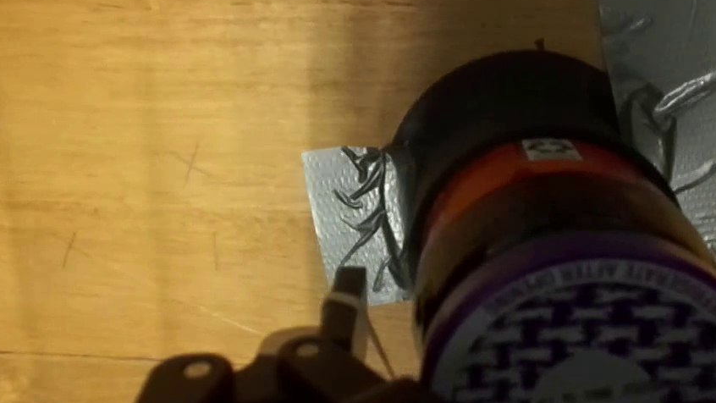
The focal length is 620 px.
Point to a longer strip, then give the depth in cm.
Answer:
(688, 36), 20.9 cm

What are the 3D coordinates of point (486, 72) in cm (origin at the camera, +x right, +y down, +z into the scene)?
(4.5, -4.5, 21.5)

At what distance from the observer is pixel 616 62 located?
0.215 metres

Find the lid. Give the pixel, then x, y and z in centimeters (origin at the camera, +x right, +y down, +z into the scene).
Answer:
(602,333), at (4.5, 2.4, 11.1)

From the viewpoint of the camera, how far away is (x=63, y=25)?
239 mm

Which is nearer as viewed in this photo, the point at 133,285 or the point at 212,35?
the point at 212,35

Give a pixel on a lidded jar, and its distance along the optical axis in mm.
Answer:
[574, 218], 121 mm

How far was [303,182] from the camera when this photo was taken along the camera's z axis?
0.811 feet

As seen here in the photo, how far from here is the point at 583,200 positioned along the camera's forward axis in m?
0.128

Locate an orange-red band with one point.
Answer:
(497, 174)

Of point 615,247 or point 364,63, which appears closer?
point 615,247

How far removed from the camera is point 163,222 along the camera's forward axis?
10.28 inches

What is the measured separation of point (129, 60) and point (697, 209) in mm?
223

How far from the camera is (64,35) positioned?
0.241 m

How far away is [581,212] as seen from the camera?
0.122 m

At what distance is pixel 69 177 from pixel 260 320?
0.095m

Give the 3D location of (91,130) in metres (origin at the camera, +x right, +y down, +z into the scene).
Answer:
(-0.103, -0.027, 0.252)

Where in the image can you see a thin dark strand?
(380, 349)

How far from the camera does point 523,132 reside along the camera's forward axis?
0.164 meters

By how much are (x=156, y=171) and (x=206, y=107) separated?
34 mm

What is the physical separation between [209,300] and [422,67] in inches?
5.24
